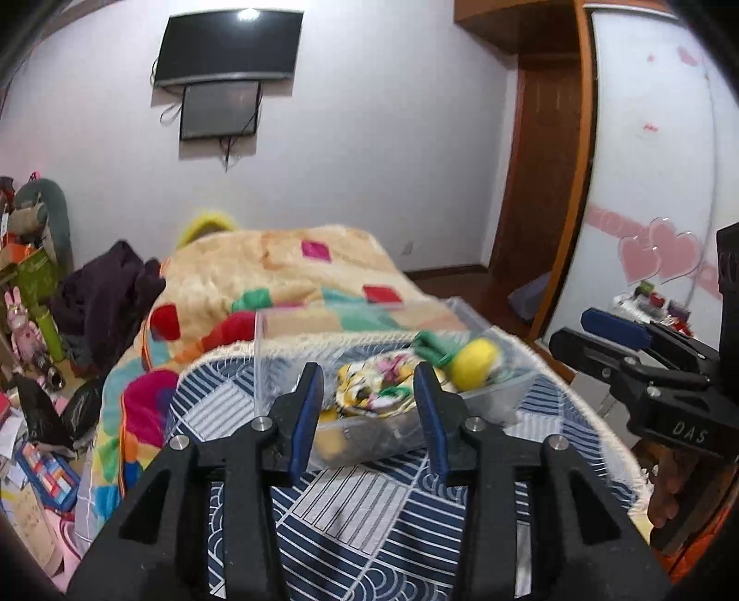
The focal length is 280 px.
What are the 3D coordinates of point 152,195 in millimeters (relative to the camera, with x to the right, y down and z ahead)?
(-1106, -527, 1057)

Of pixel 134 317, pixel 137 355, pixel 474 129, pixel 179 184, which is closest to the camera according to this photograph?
pixel 137 355

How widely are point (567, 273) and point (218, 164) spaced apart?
1.814 meters

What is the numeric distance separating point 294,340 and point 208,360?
11.9 centimetres

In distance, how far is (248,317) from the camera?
1.514 ft

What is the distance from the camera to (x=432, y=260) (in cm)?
215.1

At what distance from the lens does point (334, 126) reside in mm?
1345

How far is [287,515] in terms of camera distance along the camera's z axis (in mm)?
165

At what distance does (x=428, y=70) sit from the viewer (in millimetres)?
1371

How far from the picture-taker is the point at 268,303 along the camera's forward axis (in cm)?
56.5

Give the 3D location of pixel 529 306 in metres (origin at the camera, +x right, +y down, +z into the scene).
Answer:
(1.028, 0.045, 1.636)

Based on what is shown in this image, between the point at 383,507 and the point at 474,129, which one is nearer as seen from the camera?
the point at 383,507

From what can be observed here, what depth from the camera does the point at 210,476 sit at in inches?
2.37

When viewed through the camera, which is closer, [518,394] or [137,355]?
[518,394]

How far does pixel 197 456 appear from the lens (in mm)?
61

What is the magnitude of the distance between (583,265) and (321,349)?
1.290 metres

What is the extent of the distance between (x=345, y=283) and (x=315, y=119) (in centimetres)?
112.3

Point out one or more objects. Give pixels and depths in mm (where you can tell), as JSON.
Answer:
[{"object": "yellow flowered cloth", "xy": [370, 393], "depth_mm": 192}, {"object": "clear plastic bin", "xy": [501, 400]}, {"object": "wooden wardrobe", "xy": [545, 185], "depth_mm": 1672}]
